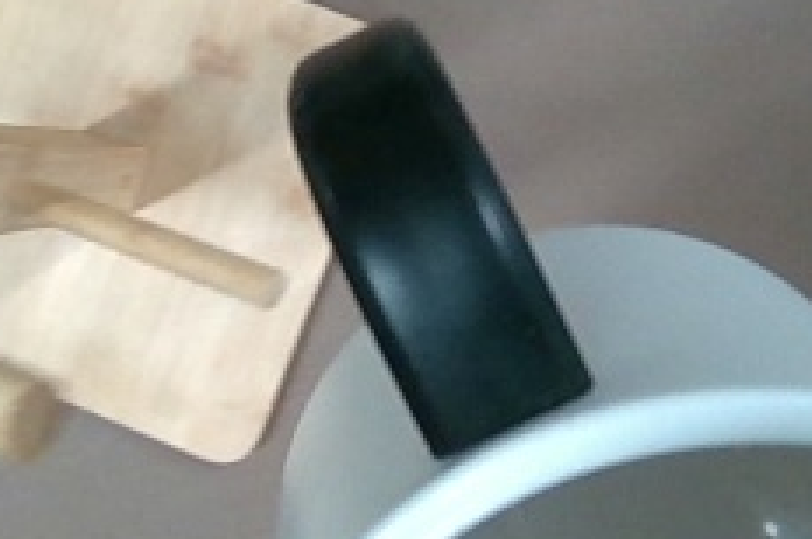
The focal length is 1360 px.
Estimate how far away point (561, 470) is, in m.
0.114
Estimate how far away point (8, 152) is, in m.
0.337
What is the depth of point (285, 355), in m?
0.470
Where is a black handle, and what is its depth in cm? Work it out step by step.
Pixel: (432, 239)
Opposite edges: (336, 45), (515, 425)
Size in the image = √((515 - 336)² + (425 - 45)²) = 420 px
Real size ≈ 3.7 cm
Depth = focal length × real size / size in the image = 1360 × 3.7 / 420 = 12.0 cm
